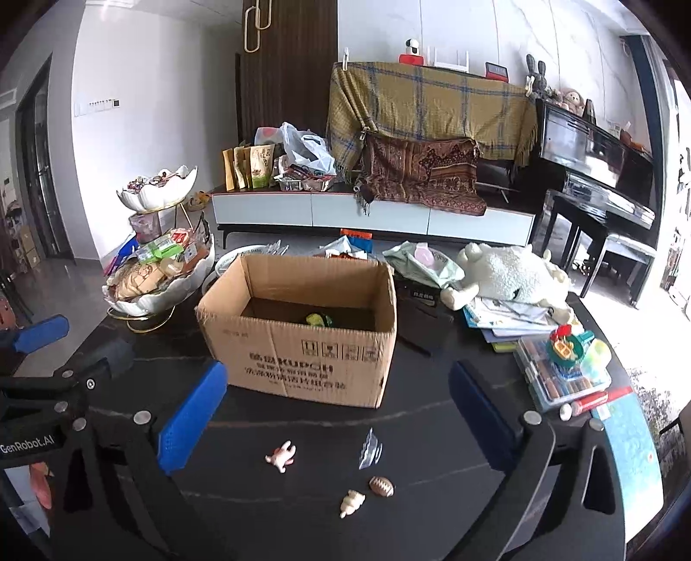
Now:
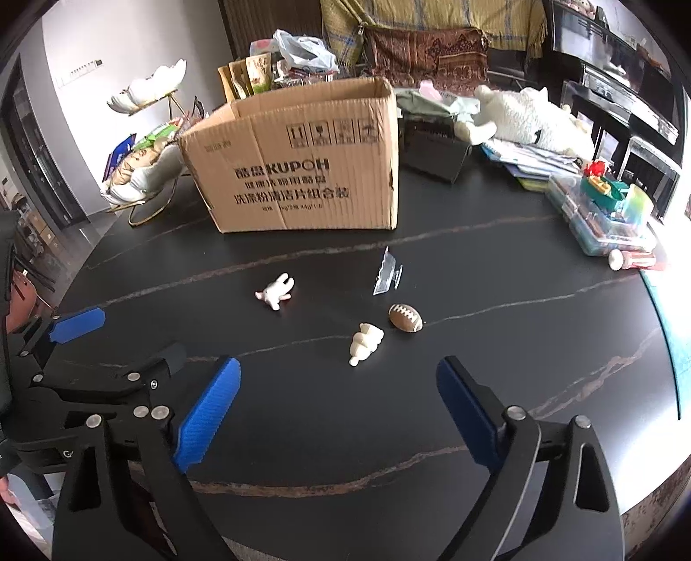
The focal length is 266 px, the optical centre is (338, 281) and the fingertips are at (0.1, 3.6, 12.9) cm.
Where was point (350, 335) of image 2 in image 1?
[340, 497]
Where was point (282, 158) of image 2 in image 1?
[294, 358]
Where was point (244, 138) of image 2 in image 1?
[262, 337]
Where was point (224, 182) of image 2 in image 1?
[237, 357]
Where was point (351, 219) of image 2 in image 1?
[344, 400]
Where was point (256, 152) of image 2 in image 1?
[271, 348]
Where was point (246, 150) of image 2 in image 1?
[262, 344]
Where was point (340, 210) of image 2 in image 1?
[336, 395]
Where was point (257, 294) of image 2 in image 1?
[267, 458]
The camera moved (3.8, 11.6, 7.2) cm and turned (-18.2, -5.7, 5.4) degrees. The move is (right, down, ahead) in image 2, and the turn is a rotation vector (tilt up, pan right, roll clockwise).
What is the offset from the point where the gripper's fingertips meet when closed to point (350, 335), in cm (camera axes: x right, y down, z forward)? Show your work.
Match in image 1: (340, 497)
Lens distortion: too large to triangulate
Depth by eye: about 22.7 cm
Right of the camera = (x - centre x) * depth / focal length = (350 - 338) * 22.7 / 266 = 1.0 cm
Down from the camera = (y - centre y) * depth / focal length = (335 - 281) * 22.7 / 266 = 4.6 cm
From the fingertips = (right, down, depth) - fingertips = (1.0, 4.6, 22.7) - (0.1, 3.6, 12.9) = (0.9, 1.0, 9.8) cm
Between the fingers? no
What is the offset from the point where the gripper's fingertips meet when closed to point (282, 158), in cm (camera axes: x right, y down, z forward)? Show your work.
Match in image 1: (294, 358)
Lens distortion: too large to triangulate
Depth by eye: about 23.9 cm
Right of the camera: about -5.5 cm
Down from the camera: about -12.2 cm
From the fingertips = (right, down, depth) - fingertips = (-5.5, -12.2, 23.9) - (0.1, 3.6, 12.9) = (-5.6, -15.8, 11.0) cm
Between the fingers? no
